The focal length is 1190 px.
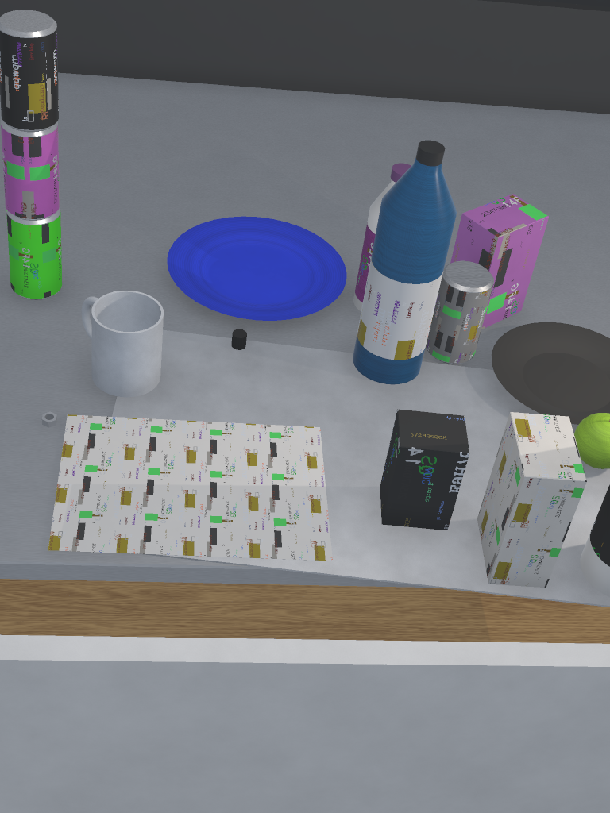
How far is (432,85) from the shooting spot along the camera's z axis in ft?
6.845

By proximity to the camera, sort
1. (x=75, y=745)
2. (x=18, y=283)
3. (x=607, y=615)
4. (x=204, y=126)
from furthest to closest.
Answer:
(x=607, y=615), (x=204, y=126), (x=18, y=283), (x=75, y=745)

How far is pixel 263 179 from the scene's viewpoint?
183.8 cm

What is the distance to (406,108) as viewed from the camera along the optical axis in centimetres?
207.3

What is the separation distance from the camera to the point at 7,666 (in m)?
0.779

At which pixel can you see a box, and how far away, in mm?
[423, 469], 1253 mm

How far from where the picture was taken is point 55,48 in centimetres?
133.6

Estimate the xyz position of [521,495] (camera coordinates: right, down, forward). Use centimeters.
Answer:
(21.4, 8.7, 117.3)

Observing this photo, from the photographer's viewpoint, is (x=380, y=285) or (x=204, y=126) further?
(x=204, y=126)

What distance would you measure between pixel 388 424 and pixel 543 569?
284mm

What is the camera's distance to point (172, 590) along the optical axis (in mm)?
2372

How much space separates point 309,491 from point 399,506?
10.9 cm

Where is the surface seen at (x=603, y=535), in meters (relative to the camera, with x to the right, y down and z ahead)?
(0.311, 0.135, 1.241)

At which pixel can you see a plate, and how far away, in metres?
[256, 268], 1.647 metres

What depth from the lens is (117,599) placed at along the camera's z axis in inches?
92.05

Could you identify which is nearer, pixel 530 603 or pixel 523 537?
pixel 523 537

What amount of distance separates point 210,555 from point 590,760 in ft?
1.568

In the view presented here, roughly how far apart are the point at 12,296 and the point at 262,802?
0.846 m

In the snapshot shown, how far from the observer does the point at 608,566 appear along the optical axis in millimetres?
1249
